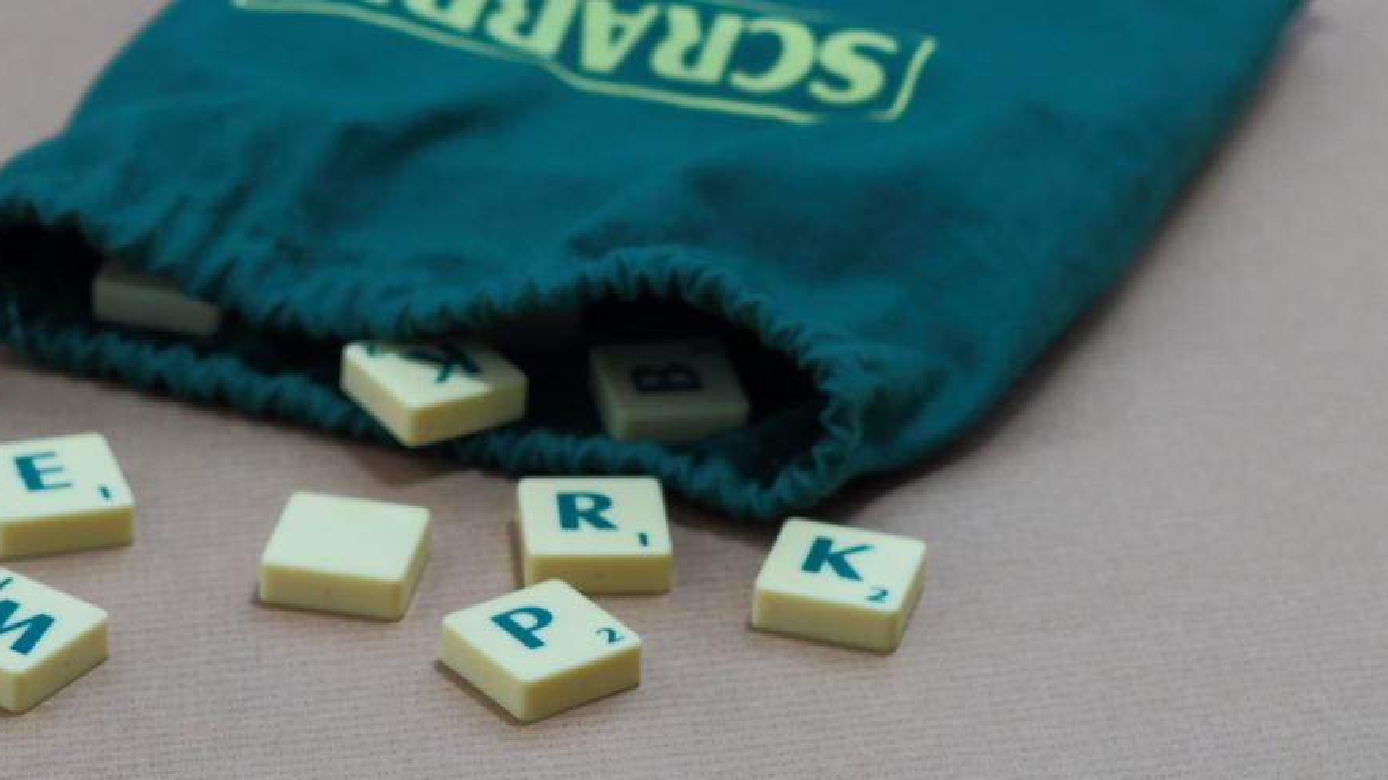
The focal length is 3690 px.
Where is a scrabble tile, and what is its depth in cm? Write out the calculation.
Position in the image: (540, 649)
Edges: (442, 643), (638, 658)
Size in pixels = sqrt((638 - 442)^2 + (658 - 643)^2) = 197 px
Real size ≈ 2.4 cm
Distance from the camera = focal length * real size / size in pixels = 3690 * 2.4 / 197 = 45.0 cm
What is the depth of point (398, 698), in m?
0.448
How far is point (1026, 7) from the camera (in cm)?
52.5
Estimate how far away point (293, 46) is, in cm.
52.3
